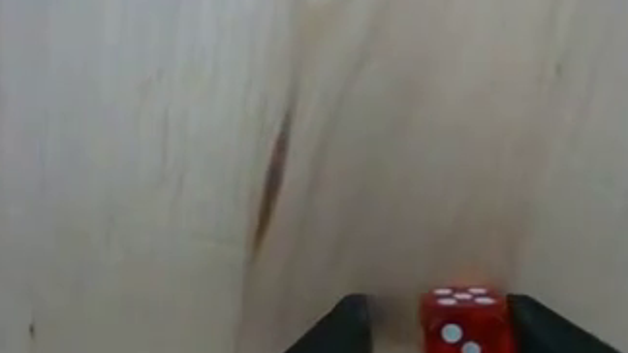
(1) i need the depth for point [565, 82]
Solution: That's 0.113 meters.
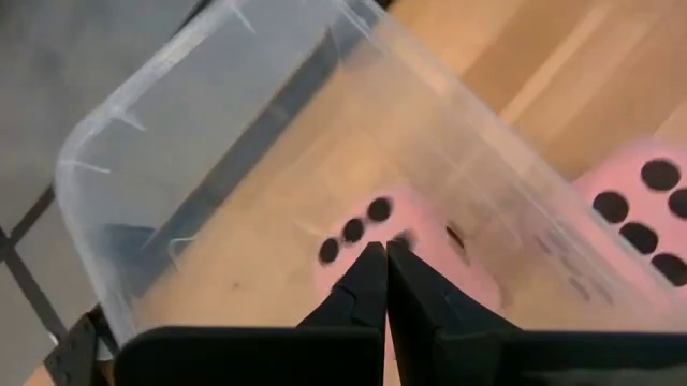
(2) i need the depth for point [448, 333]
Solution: That's 0.057 meters.
